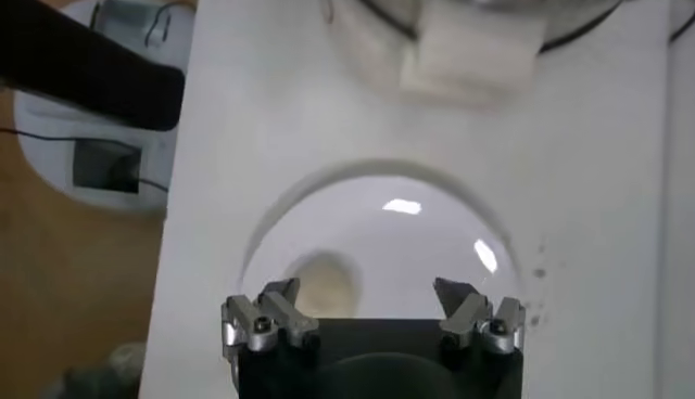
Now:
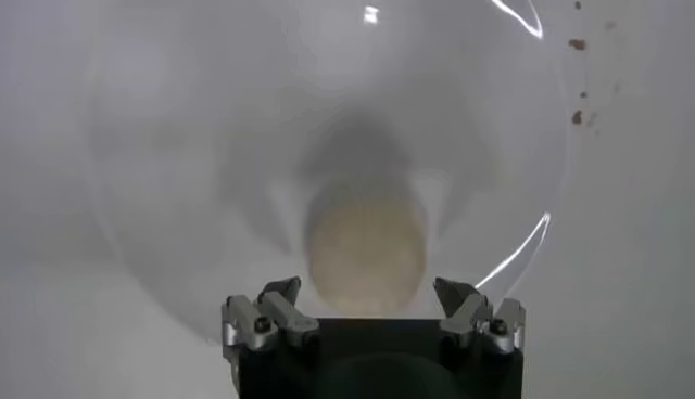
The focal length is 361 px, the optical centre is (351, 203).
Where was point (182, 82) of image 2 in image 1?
[290, 271]
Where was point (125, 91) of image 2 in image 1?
[256, 271]
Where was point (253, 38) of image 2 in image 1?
[335, 249]
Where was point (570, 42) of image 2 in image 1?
[535, 270]
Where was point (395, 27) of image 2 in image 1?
[421, 251]
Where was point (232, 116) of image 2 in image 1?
[315, 293]
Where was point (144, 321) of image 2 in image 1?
out of view
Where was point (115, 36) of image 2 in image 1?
[257, 237]
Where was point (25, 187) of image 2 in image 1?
[188, 317]
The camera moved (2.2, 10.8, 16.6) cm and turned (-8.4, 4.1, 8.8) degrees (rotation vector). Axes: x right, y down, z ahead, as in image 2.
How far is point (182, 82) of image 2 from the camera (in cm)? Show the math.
Same point in image 1: (290, 271)
Lens distortion: small
With the camera's turn undone = (290, 271) rotated by (8.4, -4.1, -8.8) degrees = (272, 228)
Parallax in y = 228 - 82 = 146 px
Pixels from centre = 228 - 203 = 25 px
Depth = (focal length * move down - pixels from centre * move ahead) / parallax = (361 * 10.8 - 25 * 16.6) / 146 = (3898.8 - 415) / 146 = 3483.8 / 146 = 23.9 cm
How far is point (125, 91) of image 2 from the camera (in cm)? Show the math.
Same point in image 1: (256, 271)
Lens distortion: small
With the camera's turn undone = (256, 271) rotated by (8.4, -4.1, -8.8) degrees = (238, 234)
Parallax in y = 234 - 91 = 143 px
Pixels from centre = 234 - 203 = 31 px
Depth = (focal length * move down - pixels from centre * move ahead) / parallax = (361 * 10.8 - 31 * 16.6) / 143 = (3898.8 - 514.6) / 143 = 3384.2 / 143 = 23.7 cm
